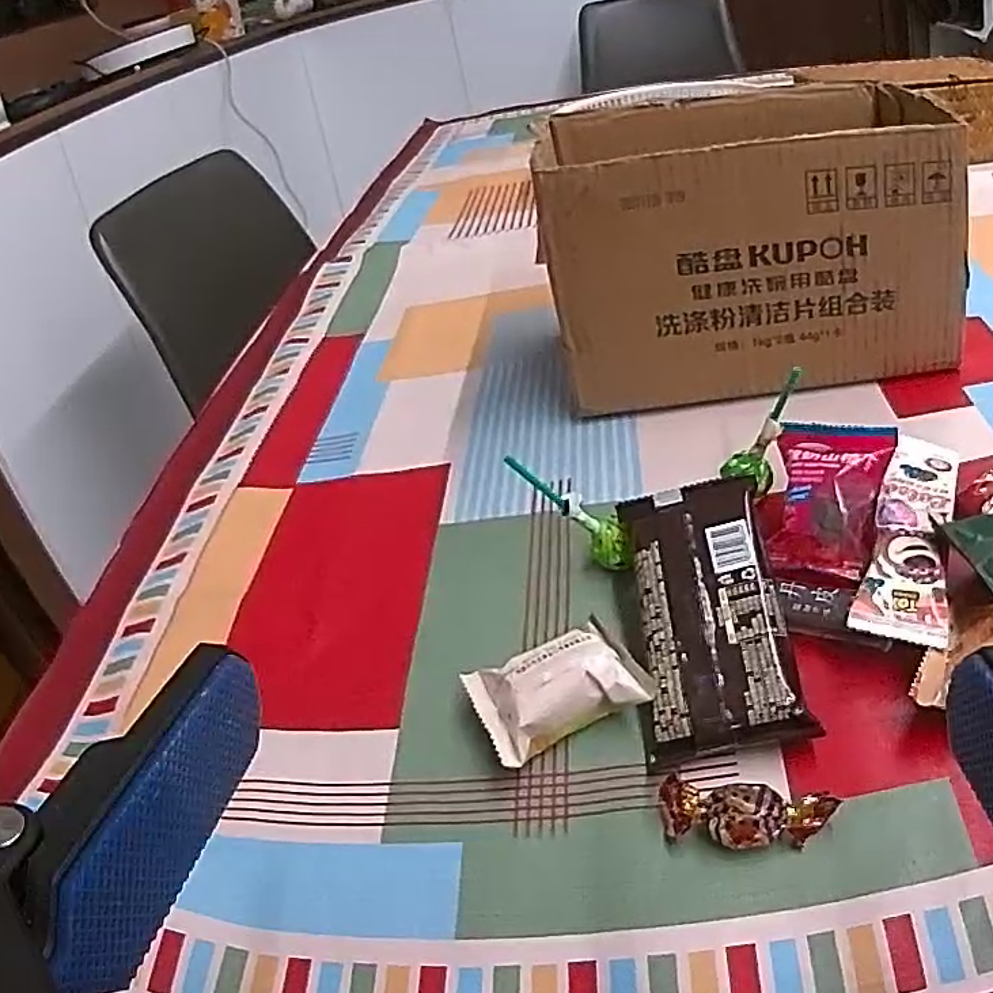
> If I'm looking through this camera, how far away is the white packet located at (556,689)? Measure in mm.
291 mm
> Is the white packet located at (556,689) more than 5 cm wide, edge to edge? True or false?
false
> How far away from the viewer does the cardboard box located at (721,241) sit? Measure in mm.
421 mm
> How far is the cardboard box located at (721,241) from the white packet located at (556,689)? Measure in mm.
242 mm
